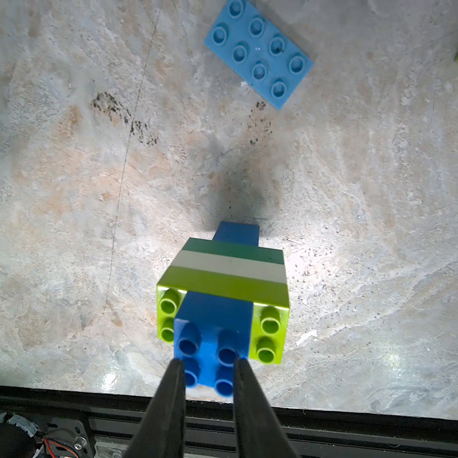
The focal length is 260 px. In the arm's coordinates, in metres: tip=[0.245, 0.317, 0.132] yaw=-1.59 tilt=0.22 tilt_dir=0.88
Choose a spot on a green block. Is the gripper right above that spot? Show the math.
Green block: at (271, 318)
Where the gripper would land: (210, 353)
Offset right in the image ≈ 0.024 m
Offset up in the image ≈ 0.006 m
Image right, in the arm's axes = (cos(yaw), sin(yaw)) = (cos(-1.59), sin(-1.59)) = (-0.019, -1.000)
Image up, in the arm's axes = (-sin(yaw), cos(yaw)) = (1.000, -0.019)
Move = offset right × image right + offset up × image up = 0.024 × (-0.019, -1.000) + 0.006 × (1.000, -0.019) = (0.006, -0.024) m
Goal = tip + move = (0.245, 0.317) + (0.006, -0.024) = (0.251, 0.293) m
Length of the move = √(0.006² + (-0.024)²) = 0.025 m
Lined up (within 0.02 m)? 0.025 ≥ 0.02, so no
